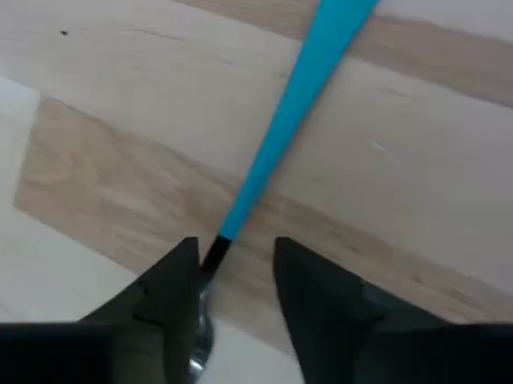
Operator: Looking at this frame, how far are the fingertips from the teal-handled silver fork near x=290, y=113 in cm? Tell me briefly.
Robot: My estimate: 4.6 centimetres.
